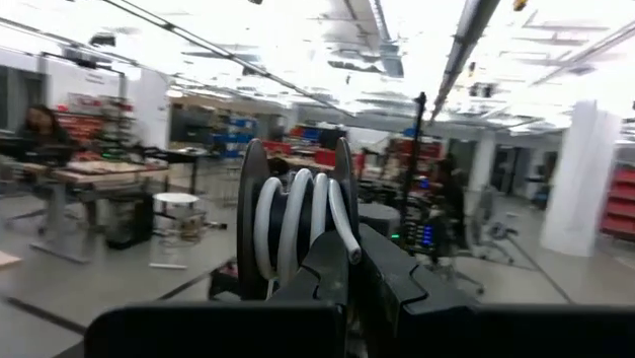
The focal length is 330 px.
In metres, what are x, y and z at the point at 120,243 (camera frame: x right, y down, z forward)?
(-2.146, 0.705, 3.554)

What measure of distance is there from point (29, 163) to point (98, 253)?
3.466 ft

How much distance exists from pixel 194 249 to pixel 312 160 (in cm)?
215.7

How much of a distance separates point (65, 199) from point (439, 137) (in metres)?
5.094

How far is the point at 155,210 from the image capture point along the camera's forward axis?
3.922 m

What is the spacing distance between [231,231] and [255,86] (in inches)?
94.31

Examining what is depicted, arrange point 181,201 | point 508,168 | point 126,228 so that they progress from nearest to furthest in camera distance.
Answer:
point 181,201
point 126,228
point 508,168

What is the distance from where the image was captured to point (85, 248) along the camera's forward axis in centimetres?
336.8

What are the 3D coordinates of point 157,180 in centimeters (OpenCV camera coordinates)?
(-187.0, 1.2, 383.9)

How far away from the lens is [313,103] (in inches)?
215.45

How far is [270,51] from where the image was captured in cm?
535.5

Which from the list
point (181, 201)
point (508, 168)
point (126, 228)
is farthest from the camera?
point (508, 168)

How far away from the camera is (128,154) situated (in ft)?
12.575

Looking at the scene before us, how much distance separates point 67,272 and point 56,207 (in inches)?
29.96

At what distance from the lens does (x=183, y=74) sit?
521.1 centimetres

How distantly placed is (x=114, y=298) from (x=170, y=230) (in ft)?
4.511

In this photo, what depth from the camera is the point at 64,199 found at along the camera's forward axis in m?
3.236

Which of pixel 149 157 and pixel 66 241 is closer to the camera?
pixel 66 241

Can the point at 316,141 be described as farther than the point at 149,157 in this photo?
Yes

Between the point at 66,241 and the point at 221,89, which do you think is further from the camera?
the point at 221,89

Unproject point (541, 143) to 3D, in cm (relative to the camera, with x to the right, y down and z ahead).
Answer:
(357.9, -56.7, 516.4)

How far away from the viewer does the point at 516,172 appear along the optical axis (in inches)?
204.76

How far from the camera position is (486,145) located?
527.7cm
